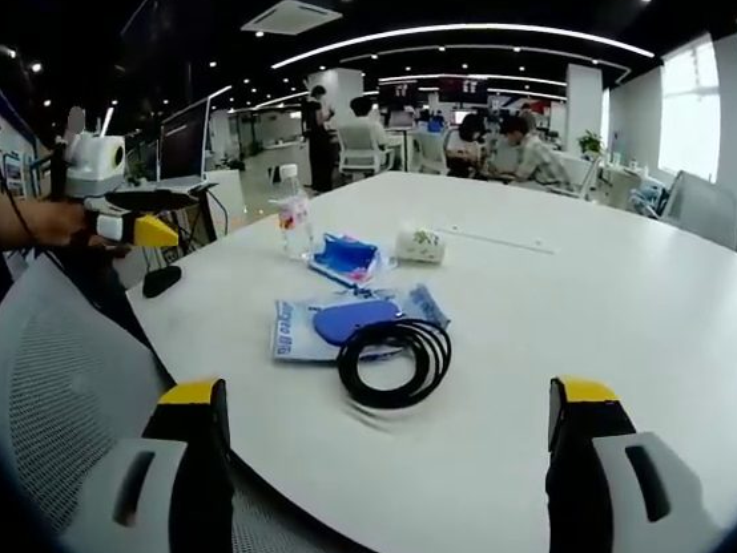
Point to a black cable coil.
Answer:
(394, 358)

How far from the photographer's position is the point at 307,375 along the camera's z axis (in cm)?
29.2

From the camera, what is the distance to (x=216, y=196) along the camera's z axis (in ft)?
6.14

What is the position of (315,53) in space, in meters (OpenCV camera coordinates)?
(-1.104, -4.277, 4.106)

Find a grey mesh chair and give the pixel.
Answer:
(48,387)

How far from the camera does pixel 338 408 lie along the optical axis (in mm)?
253

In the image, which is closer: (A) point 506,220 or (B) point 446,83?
(A) point 506,220

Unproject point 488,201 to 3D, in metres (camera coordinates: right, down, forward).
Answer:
(0.384, -0.239, 0.817)

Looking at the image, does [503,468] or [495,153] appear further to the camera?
[495,153]

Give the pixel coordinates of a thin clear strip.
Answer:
[495, 237]

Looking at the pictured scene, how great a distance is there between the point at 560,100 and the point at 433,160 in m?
4.35

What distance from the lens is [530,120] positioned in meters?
1.89

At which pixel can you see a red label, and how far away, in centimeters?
(294,222), 49.1 centimeters

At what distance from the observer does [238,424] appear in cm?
23.2

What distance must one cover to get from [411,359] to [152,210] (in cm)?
37.8

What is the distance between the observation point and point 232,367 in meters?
0.30

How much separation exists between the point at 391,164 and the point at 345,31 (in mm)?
2971

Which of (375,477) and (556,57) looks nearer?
(375,477)

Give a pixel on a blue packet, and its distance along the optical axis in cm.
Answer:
(346, 258), 48.2 cm

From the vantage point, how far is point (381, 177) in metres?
1.16

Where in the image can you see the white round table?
(647, 334)

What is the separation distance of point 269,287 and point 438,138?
2.57m

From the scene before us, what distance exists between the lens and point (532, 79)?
158.83 inches
